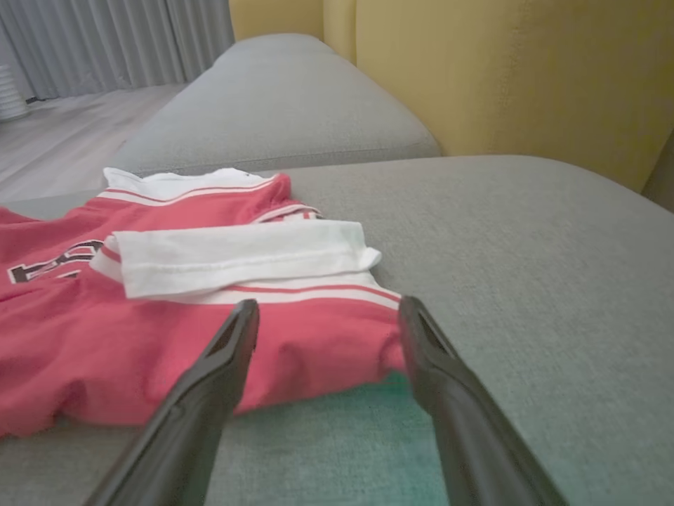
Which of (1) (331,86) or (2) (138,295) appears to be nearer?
(2) (138,295)

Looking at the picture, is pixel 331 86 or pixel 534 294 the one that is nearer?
pixel 534 294

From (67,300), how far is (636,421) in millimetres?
257

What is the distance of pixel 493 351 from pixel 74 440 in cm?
18.7

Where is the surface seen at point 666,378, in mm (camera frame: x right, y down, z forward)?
(149, 57, 152)

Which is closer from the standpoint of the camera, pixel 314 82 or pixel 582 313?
pixel 582 313

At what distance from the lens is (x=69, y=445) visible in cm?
12.7

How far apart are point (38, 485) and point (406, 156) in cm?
55.8

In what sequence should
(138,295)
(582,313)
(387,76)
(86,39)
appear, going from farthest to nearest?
(86,39), (387,76), (582,313), (138,295)

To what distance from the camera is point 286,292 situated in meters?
0.162

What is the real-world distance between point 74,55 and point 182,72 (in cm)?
93.0

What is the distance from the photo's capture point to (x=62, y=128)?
218.0cm

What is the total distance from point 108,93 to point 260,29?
1.639m

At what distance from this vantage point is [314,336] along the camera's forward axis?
0.433ft

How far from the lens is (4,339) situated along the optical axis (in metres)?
0.138

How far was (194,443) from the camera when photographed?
0.203 feet

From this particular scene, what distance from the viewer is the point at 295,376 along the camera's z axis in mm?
130

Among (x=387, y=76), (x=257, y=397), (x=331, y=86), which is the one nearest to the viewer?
(x=257, y=397)

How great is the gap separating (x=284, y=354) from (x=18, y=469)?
0.115 metres

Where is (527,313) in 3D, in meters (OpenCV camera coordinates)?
(0.101, 0.032, 0.183)

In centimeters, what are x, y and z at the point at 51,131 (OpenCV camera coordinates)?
(-180.4, -77.5, 213.5)

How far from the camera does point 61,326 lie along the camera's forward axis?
140mm

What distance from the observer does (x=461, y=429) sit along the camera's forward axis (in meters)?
0.066
